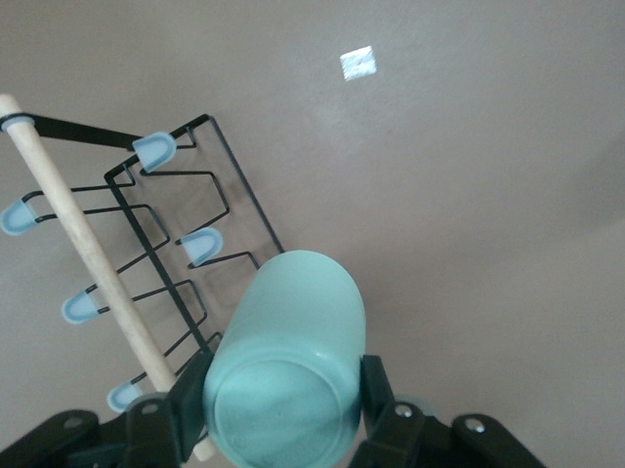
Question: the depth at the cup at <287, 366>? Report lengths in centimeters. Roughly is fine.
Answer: 12 centimeters

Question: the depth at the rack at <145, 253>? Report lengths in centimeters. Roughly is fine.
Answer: 39 centimeters

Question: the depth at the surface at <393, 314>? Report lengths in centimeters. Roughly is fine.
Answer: 39 centimeters

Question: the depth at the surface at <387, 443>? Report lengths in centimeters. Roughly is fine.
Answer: 10 centimeters

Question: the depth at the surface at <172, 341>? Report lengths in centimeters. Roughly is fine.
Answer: 42 centimeters

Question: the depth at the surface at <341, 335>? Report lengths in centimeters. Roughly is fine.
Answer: 14 centimeters

